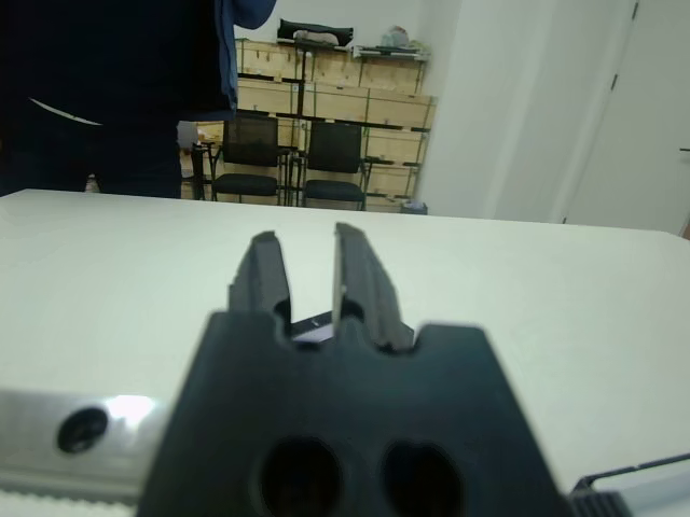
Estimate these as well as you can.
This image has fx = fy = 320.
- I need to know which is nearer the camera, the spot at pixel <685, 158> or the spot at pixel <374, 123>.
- Looks like the spot at pixel <685, 158>.
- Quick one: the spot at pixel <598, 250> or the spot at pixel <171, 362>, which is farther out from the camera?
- The farther one is the spot at pixel <598, 250>.
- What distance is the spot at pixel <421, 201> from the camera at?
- The spot at pixel <421, 201> sits about 2.72 m away.
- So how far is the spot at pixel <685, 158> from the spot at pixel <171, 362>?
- It's about 2.20 m.
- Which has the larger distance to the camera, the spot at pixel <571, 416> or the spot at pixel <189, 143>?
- The spot at pixel <189, 143> is deeper.
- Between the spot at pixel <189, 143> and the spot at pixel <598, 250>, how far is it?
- approx 2.47 m
